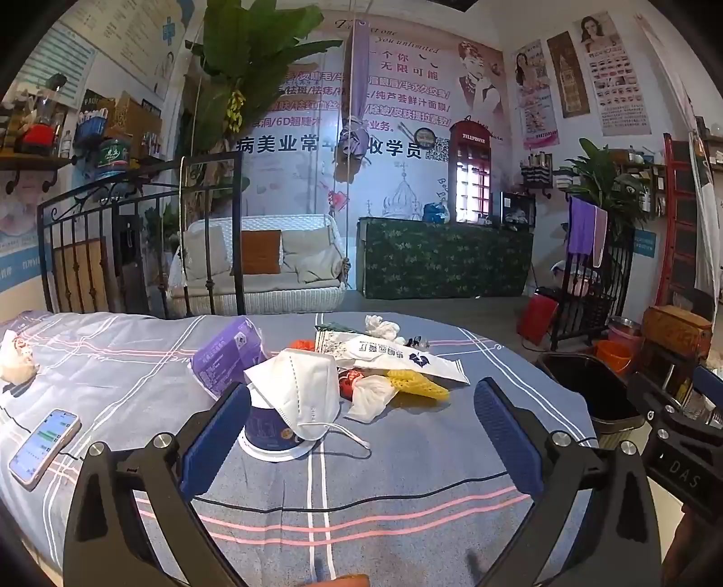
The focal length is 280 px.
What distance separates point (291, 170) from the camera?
Roughly 237.7 centimetres from the viewpoint.

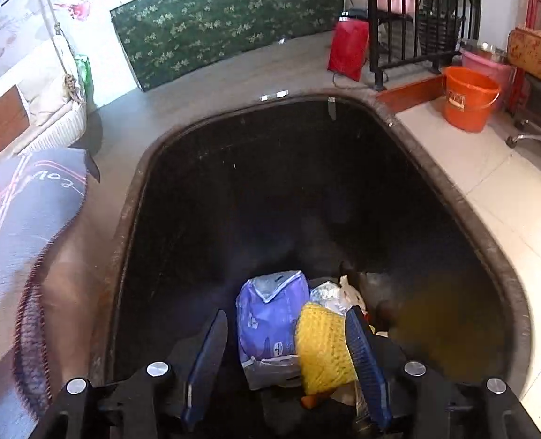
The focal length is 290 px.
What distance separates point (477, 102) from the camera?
Roughly 95.5 centimetres from the viewpoint.

